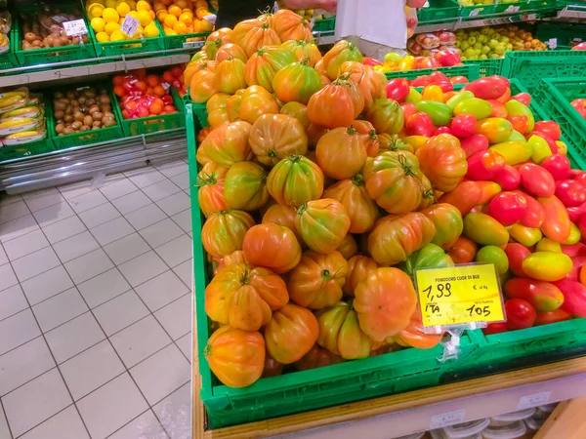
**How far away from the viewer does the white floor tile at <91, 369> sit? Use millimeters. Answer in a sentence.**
The depth of the white floor tile at <91, 369> is 1519 millimeters.

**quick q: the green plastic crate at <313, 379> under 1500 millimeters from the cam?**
yep

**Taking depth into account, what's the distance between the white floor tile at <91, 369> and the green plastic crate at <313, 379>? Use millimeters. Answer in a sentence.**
Taking depth into account, the white floor tile at <91, 369> and the green plastic crate at <313, 379> are 1030 millimeters apart.

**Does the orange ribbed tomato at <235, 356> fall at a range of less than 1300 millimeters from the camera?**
yep

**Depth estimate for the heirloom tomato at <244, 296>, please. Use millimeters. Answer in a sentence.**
The distance between the lens and the heirloom tomato at <244, 296> is 671 millimeters.

